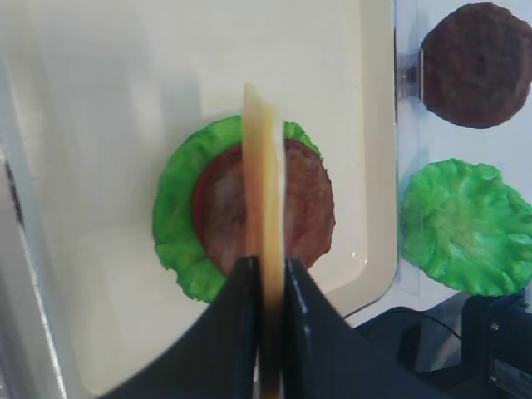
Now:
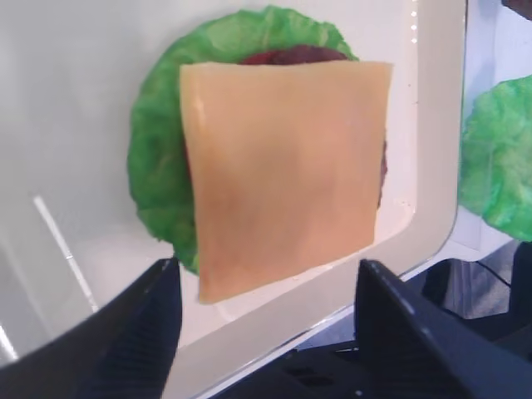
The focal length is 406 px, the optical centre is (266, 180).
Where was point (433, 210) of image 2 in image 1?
[380, 261]
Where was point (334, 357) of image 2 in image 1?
out of view
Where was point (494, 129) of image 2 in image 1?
[426, 199]
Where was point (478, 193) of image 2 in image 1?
[417, 249]
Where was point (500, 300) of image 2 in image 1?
[454, 353]
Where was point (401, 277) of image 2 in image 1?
[354, 314]
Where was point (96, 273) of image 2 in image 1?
[118, 292]
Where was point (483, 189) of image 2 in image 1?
[420, 246]
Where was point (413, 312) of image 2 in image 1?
on the gripper
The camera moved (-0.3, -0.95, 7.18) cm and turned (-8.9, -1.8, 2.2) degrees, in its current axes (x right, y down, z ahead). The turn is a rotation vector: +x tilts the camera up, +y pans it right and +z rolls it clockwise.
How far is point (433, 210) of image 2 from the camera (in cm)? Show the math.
Match in image 1: (380, 261)
Lens distortion: small
With the camera's turn undone = (380, 261) rotated by (8.9, 1.8, -2.2) degrees = (394, 193)
Disparity in x = 394 - 433 = -39 px
Pixels from centre = 394 - 266 = 128 px
Depth = (focal length × move right - pixels from centre × move ahead) / disparity = (406 × (-0.3) - 128 × 7.18) / (-39) = (-121.8 - 919.04) / (-39) = -1040.84 / (-39) = 26.7 cm
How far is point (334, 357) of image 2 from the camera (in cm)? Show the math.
Match in image 1: out of view, so can't triangulate
Estimated depth ≈ 51.2 cm
